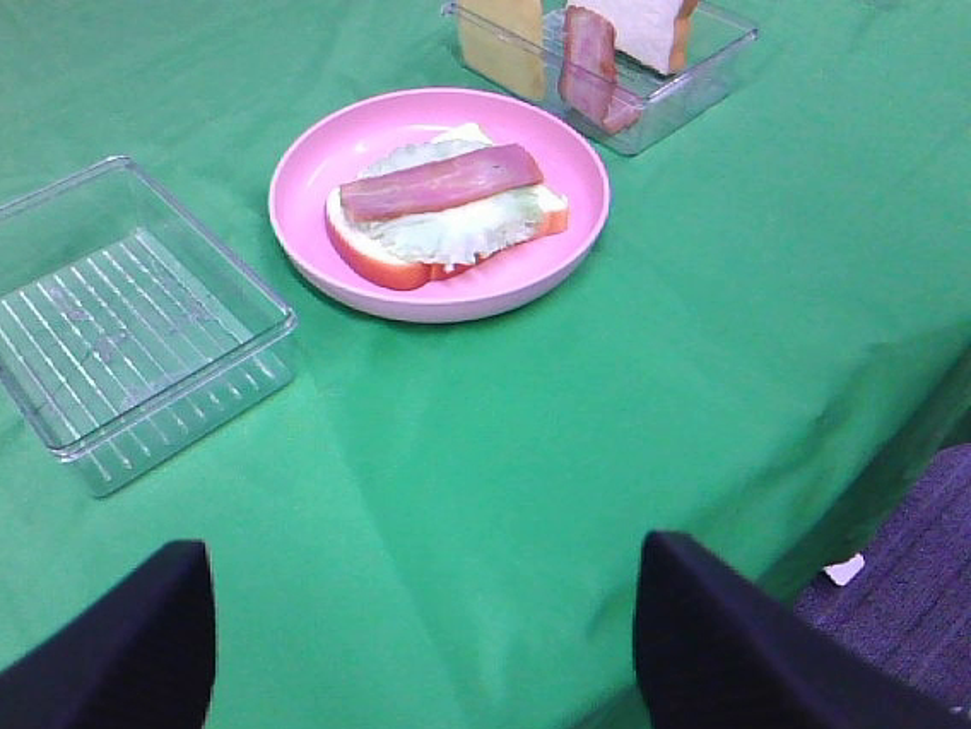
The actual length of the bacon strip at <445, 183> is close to 12.5cm.
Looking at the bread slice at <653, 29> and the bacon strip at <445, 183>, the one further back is the bread slice.
